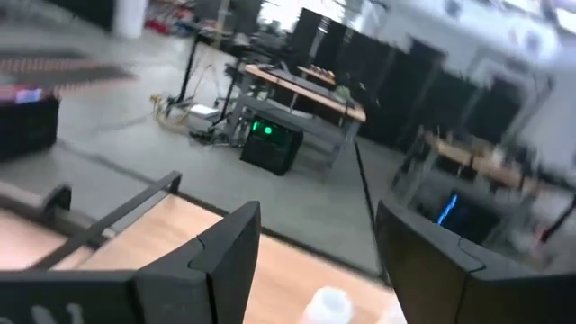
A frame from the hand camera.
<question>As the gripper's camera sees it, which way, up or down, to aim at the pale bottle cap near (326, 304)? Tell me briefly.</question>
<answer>Down.</answer>
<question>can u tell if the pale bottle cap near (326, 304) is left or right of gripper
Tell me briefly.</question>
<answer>Easy: right.</answer>
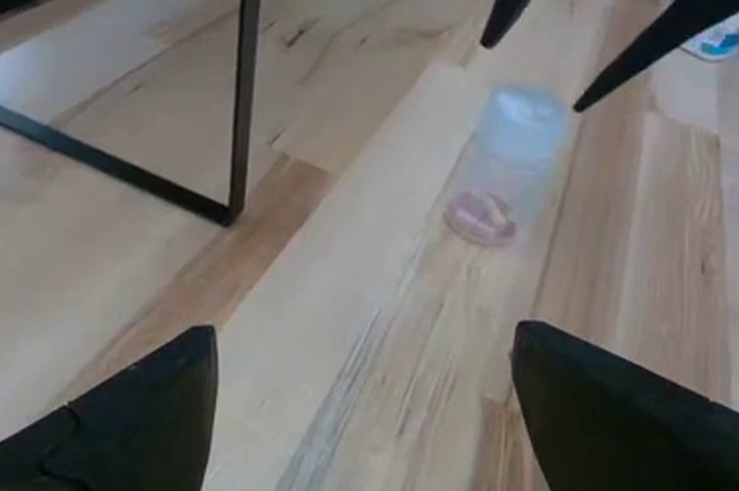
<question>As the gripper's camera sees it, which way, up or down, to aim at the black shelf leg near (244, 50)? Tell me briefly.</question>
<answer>Up.</answer>
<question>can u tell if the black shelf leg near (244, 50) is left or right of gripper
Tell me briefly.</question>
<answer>Easy: left.</answer>
